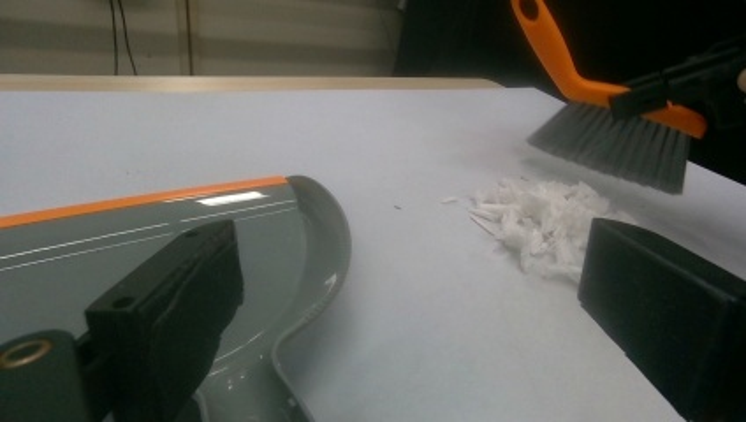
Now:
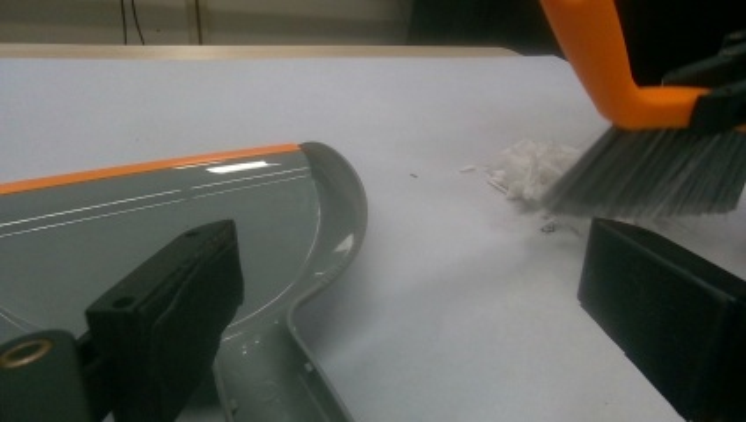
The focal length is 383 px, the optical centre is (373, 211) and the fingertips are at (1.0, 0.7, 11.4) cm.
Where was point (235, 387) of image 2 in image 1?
[220, 421]
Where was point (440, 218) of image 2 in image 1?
[423, 250]
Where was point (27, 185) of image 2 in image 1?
[23, 219]
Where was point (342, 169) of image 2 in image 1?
[326, 202]
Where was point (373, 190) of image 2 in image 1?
[357, 222]
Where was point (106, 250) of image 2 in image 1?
[98, 284]
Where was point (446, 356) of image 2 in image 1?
[426, 387]
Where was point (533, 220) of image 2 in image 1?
[514, 250]
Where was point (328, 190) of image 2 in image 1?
[313, 223]
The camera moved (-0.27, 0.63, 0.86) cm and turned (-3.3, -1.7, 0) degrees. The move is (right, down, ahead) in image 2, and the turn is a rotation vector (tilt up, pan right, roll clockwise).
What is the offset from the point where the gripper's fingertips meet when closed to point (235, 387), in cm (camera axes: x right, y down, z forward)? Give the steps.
In image 1: (220, 421)
Lens distortion: small
Without the rotation = (220, 421) rotated by (3.3, 1.7, 0) degrees = (237, 391)
Shift in y = 391 - 387 = 4 px, too small to triangulate
Estimated depth ≈ 11.9 cm
Right of the camera = (x - centre x) · depth / focal length = (235 - 373) · 11.9 / 383 = -4.3 cm
Down from the camera = (y - centre y) · depth / focal length = (387 - 211) · 11.9 / 383 = 5.5 cm
Offset = (right, down, depth) - fingertips = (-4.3, 5.5, 11.9) - (1.0, 0.7, 11.4) = (-5.3, 4.8, 0.5) cm
If I closed now, would that point be between the fingertips? no
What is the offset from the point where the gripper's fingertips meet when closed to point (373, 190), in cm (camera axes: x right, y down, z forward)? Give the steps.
In image 1: (357, 222)
Lens distortion: small
Without the rotation = (357, 222) rotated by (3.3, 1.7, 0) degrees = (368, 200)
Shift in y = 200 - 190 = 10 px
Pixels from centre = 200 - 211 = -11 px
Depth = (focal length · move down - pixels from centre · move ahead) / shift = (383 · 0.63 - (-11) · 0.86) / 10 = (241.29 - (-9.46)) / 10 = 250.75 / 10 = 25.1 cm
Right of the camera = (x - centre x) · depth / focal length = (373 - 373) · 25.1 / 383 = 0.0 cm
Down from the camera = (y - centre y) · depth / focal length = (190 - 211) · 25.1 / 383 = -1.4 cm
Offset = (right, down, depth) - fingertips = (0.0, -1.4, 25.1) - (1.0, 0.7, 11.4) = (-1.0, -2.1, 13.7) cm
If I closed now, would that point be between the fingertips? no
